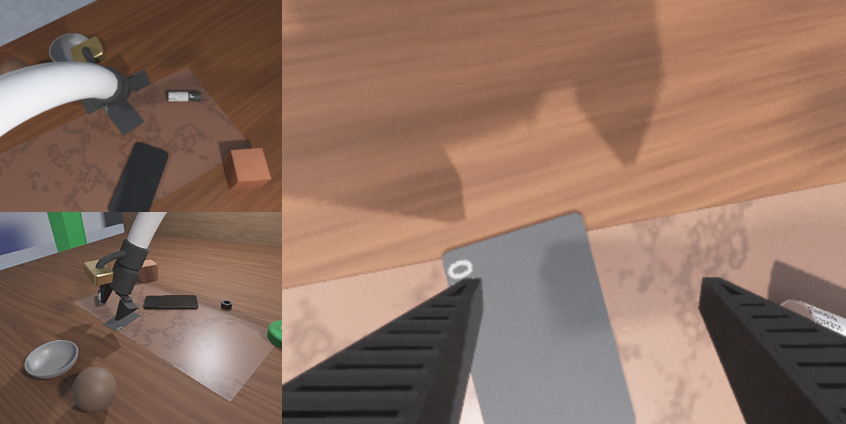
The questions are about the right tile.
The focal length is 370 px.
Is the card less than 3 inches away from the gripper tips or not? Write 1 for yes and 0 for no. 1
